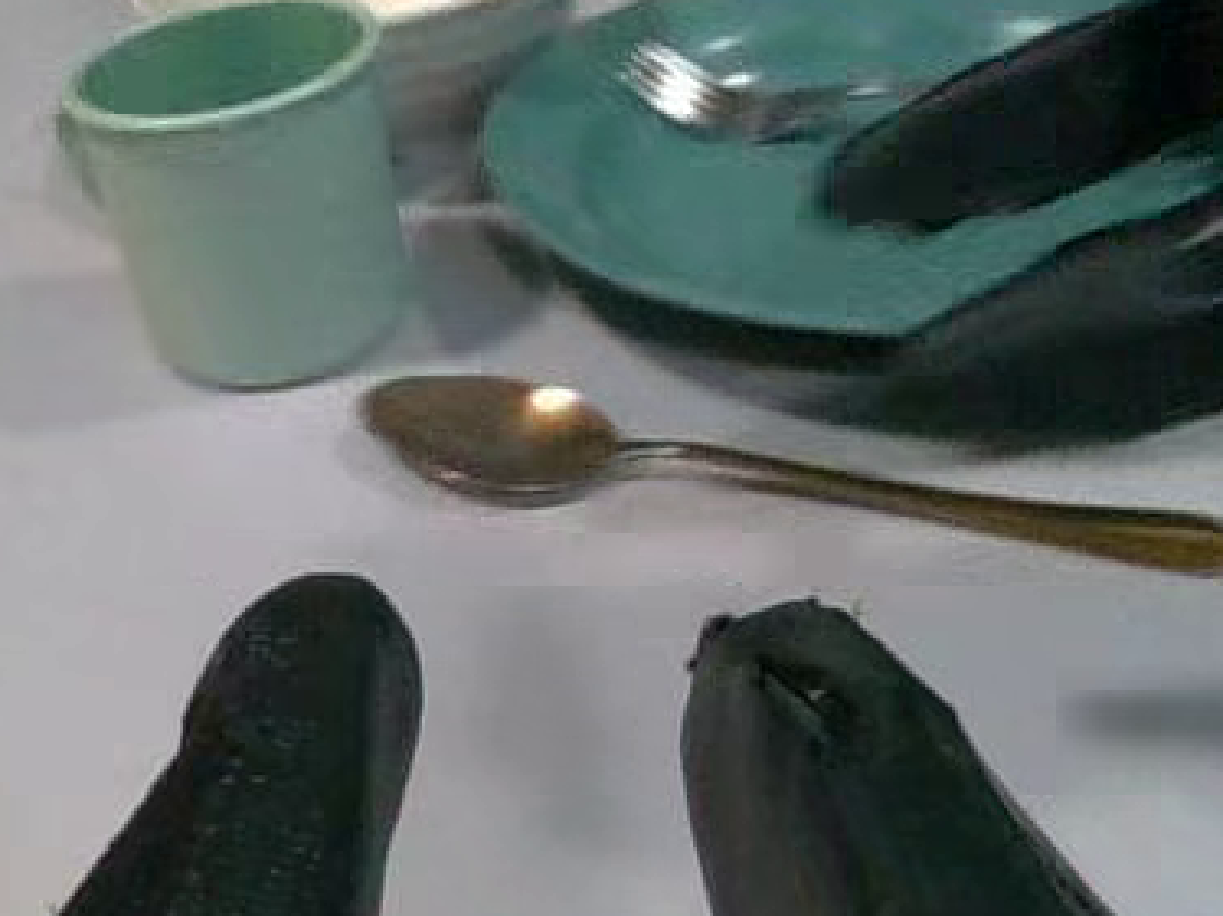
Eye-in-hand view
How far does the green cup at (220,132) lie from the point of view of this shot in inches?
12.0
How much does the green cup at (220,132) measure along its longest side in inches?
4.1
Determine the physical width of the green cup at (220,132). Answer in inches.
2.8
